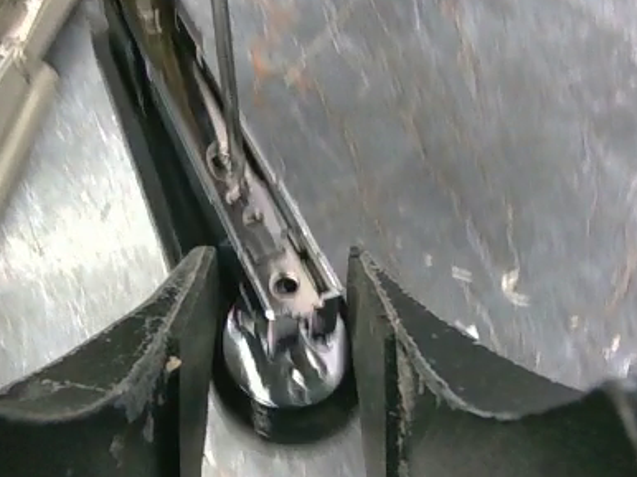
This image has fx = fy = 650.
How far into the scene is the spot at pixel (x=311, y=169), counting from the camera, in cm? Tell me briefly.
Close to 25.2 cm.

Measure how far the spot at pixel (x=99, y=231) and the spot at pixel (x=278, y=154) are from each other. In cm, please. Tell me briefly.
Close to 7.5 cm.

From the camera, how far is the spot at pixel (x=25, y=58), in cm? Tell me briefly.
About 23.7 cm.

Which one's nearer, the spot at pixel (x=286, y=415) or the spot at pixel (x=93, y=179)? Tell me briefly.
The spot at pixel (x=286, y=415), I think.

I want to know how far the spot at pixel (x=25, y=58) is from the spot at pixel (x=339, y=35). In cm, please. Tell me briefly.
About 12.5 cm apart.

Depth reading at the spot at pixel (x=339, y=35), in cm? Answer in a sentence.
That's 26.4 cm.

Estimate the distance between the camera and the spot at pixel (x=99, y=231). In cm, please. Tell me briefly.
Depth: 24.6 cm.

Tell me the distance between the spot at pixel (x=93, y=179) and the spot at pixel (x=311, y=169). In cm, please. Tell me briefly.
Best guess: 8.6 cm.

